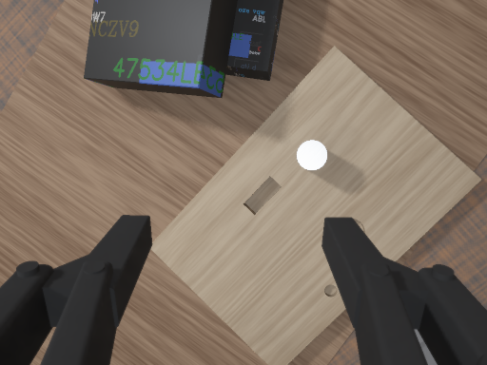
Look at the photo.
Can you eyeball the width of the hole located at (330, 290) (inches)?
0.3
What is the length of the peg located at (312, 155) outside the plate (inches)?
0.9
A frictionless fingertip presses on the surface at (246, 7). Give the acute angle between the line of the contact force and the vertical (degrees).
0
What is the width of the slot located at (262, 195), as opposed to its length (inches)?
0.4
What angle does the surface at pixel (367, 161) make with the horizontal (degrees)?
0
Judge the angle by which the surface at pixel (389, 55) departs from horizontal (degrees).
0
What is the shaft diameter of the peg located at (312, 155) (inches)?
0.7
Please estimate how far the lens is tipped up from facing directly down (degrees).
8
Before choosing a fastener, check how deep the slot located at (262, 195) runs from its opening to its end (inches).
0.3
